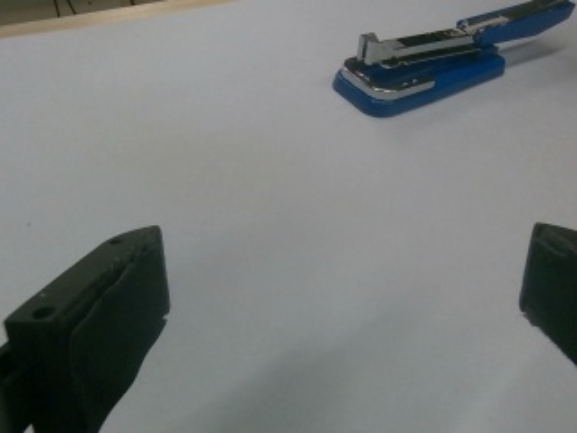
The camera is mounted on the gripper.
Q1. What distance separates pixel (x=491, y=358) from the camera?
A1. Around 14.2 cm.

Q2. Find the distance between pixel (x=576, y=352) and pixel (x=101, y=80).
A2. I get 30.5 cm.

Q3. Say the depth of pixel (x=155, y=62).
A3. It's roughly 30.0 cm from the lens.

